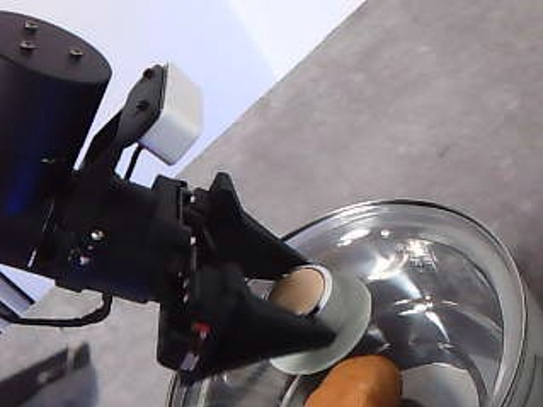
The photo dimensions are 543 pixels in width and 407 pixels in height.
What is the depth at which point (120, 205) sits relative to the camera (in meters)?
0.40

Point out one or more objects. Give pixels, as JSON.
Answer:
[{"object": "glass lid", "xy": [349, 303]}]

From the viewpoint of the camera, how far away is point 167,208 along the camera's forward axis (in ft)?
1.34

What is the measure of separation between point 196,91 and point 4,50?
8.6 cm

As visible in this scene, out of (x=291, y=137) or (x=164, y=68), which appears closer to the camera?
(x=164, y=68)

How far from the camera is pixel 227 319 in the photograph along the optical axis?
40.2 centimetres

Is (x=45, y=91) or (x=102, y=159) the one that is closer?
(x=45, y=91)

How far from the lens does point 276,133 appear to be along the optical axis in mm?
945

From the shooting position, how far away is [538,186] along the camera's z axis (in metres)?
0.66

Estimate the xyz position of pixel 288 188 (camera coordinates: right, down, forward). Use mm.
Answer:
(19, -17, 852)

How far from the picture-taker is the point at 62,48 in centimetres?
35.3

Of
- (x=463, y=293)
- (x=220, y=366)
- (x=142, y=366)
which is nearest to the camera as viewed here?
(x=220, y=366)

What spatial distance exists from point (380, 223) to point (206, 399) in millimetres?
167

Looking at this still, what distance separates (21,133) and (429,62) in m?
0.62

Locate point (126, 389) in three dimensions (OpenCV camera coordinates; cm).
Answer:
(-13.8, 17.9, 76.1)

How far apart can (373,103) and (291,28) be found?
697 mm

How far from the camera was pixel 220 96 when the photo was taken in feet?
5.72

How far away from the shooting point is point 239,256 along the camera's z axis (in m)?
0.46
